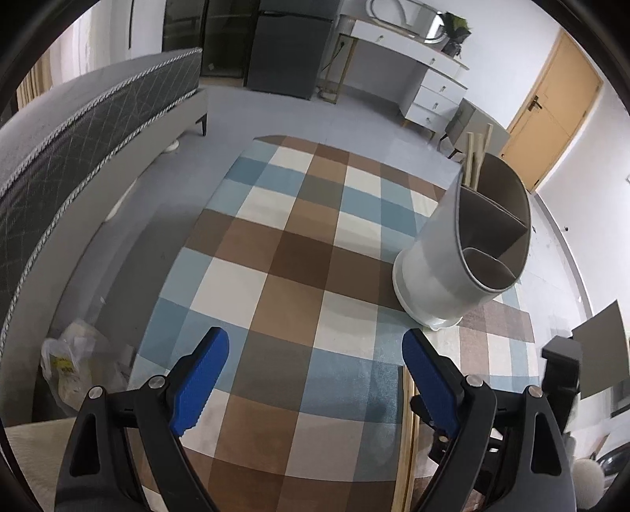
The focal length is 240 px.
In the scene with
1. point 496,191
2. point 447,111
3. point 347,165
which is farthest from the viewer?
point 447,111

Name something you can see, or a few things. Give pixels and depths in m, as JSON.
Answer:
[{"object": "checked cloth", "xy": [276, 252], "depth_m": 0.268}]

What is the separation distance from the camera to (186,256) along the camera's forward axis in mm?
238

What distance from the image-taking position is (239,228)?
0.274 m

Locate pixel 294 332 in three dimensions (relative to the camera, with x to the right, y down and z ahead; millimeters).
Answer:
(-18, 61, 225)

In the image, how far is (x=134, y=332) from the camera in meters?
0.463

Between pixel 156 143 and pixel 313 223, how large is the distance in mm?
692

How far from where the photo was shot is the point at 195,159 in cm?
83.5

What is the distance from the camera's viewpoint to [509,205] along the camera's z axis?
192 millimetres

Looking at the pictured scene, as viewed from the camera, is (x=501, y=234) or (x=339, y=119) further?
(x=339, y=119)

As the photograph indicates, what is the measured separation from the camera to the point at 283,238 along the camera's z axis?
0.281m

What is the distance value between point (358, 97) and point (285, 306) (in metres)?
2.147

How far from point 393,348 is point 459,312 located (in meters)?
0.079

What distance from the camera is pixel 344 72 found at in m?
1.405

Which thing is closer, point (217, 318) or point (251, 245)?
point (217, 318)

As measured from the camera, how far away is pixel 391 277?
0.944 ft

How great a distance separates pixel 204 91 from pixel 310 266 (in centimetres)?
96.6

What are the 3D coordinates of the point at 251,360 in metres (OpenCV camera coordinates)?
(-0.056, 0.082, 0.201)
